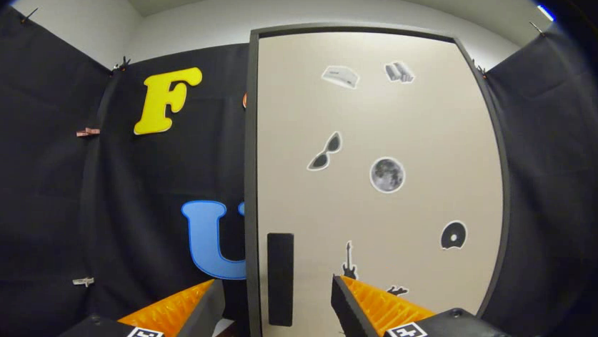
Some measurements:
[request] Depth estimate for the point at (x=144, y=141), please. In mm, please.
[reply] 769
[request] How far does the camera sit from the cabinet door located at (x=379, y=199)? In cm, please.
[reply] 25.4
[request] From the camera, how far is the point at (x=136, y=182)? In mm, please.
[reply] 746
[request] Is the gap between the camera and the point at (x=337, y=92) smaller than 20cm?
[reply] No.
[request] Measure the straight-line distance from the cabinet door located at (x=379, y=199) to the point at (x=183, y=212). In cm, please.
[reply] 68.1
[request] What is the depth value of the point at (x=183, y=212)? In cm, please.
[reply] 71.5
